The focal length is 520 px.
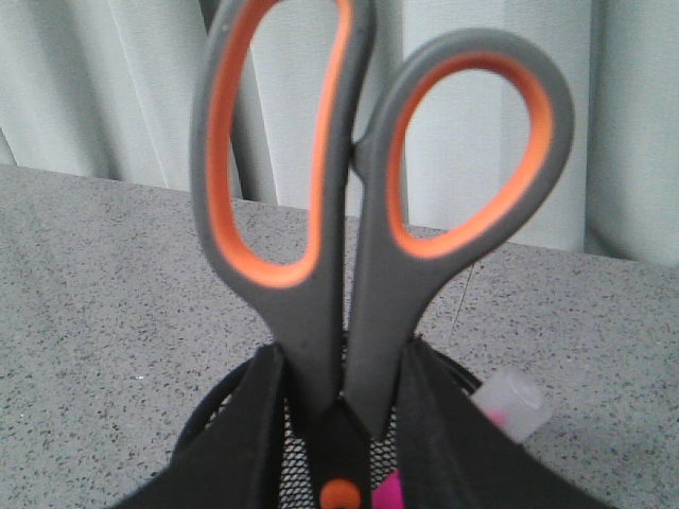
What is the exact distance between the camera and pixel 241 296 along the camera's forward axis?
0.323ft

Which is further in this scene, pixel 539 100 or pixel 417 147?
pixel 417 147

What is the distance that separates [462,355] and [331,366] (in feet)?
0.68

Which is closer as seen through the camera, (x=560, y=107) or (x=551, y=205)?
(x=560, y=107)

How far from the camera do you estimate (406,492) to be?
103mm

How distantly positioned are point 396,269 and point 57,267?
35.9cm

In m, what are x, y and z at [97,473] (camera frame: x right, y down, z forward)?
(-0.111, 0.104, 0.237)

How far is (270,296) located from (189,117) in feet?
1.25

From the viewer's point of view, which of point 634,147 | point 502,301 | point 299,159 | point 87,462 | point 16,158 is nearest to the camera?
point 87,462

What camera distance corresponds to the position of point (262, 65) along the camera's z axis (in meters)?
0.40

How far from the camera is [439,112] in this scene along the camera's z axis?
0.36 m

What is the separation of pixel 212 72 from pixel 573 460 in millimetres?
233

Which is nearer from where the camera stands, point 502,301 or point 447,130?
point 502,301

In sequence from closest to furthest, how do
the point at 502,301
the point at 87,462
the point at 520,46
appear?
the point at 520,46 < the point at 87,462 < the point at 502,301

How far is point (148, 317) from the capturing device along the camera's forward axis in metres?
0.33

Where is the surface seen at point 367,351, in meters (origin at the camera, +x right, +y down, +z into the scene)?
(0.005, 0.021, 0.101)

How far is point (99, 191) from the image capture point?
48.6cm

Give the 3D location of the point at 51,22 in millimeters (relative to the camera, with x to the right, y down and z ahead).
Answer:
(-262, -198, 470)

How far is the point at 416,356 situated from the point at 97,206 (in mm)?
430

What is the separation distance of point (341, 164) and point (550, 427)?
0.22 metres

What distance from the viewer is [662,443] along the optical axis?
0.24 metres

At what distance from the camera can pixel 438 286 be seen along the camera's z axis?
0.10m

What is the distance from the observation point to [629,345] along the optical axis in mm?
299
